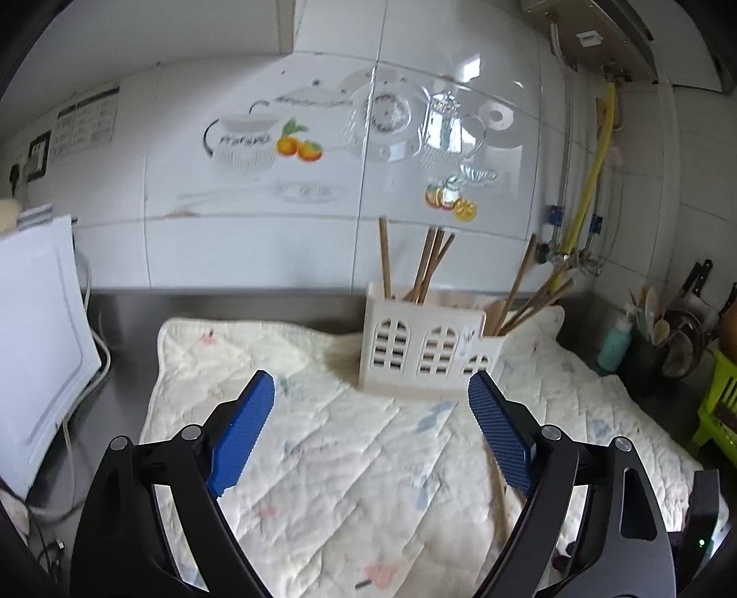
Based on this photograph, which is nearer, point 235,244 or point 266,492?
point 266,492

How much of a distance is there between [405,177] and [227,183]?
0.26 meters

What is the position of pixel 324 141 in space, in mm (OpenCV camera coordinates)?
(-64, -213, 344)

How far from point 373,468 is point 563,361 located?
1.532 feet

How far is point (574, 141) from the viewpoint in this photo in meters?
0.43

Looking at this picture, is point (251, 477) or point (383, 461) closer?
point (251, 477)

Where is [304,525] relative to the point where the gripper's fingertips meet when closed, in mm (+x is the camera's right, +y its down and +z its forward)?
(-59, 167, 55)

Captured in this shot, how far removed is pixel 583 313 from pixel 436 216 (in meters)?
0.51

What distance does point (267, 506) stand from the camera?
7.77 inches

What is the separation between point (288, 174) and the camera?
0.35 metres

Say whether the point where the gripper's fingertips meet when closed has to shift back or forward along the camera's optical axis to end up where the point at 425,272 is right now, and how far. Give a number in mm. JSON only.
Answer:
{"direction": "forward", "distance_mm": 169}

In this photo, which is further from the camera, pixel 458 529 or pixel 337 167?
pixel 337 167

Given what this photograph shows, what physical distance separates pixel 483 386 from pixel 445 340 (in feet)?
0.82

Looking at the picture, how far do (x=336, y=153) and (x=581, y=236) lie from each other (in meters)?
0.54

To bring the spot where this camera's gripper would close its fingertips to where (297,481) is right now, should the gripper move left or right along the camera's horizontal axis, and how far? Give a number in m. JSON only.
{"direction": "left", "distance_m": 0.073}

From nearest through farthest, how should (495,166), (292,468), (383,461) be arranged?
(292,468) → (383,461) → (495,166)

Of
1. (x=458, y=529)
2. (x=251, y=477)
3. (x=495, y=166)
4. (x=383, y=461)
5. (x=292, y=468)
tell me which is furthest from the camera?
(x=495, y=166)

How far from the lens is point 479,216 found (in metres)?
0.45

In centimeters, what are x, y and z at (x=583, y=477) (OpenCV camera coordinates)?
(6.1, 5.1, 5.1)

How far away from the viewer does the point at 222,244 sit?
36.1 cm

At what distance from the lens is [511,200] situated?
0.45 meters

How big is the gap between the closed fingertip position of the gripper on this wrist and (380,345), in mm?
225

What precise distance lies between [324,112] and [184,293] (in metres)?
0.33

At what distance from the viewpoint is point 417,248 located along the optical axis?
440 millimetres

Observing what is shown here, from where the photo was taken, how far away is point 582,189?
48.3cm

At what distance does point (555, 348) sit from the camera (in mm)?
542

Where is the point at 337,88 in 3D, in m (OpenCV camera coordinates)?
(-0.048, -0.292, 0.316)
